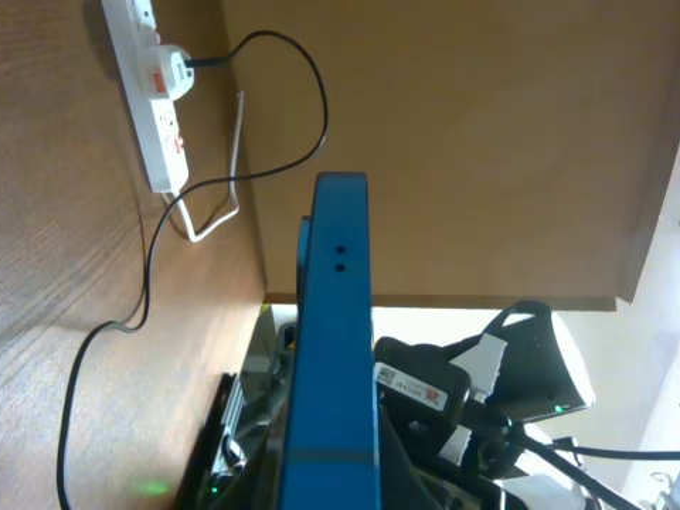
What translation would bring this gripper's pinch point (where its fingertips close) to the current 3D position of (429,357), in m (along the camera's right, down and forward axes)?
(0.038, 0.008, 0.095)

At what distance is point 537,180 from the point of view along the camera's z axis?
2.819ft

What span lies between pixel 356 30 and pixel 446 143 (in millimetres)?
252

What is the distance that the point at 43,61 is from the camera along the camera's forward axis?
345 mm

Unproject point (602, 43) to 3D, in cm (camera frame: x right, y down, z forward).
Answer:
(43.0, -34.6, 74.4)

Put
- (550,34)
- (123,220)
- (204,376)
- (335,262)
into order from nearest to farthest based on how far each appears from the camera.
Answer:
(335,262)
(123,220)
(204,376)
(550,34)

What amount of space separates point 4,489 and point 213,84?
0.603 metres

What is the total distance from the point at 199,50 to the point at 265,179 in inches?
11.84

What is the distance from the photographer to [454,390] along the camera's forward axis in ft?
0.597

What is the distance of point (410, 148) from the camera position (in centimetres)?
85.3

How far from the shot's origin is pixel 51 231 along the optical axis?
34.9cm

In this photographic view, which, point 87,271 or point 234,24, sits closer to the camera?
point 87,271

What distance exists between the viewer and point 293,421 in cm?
7.5

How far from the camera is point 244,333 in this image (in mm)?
855

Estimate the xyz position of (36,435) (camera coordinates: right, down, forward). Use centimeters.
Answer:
(-21.7, 12.9, 32.5)

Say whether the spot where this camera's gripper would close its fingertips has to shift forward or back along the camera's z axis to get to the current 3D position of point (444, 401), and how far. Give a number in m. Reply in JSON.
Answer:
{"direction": "forward", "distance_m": 0.085}

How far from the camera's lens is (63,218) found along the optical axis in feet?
1.188

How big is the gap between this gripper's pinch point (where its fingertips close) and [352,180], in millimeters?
63

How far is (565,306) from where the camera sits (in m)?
0.977

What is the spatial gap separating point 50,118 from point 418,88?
1.987 feet

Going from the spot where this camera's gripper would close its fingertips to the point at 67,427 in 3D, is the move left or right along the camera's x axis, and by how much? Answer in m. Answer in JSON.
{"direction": "left", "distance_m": 0.213}

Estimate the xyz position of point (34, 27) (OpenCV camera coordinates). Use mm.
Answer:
(-226, -168, 338)

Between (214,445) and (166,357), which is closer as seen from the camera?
(166,357)

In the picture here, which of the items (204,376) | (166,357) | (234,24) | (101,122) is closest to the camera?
(101,122)

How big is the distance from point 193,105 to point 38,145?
0.331m

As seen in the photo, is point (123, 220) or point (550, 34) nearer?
point (123, 220)

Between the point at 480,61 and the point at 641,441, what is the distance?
3172 mm
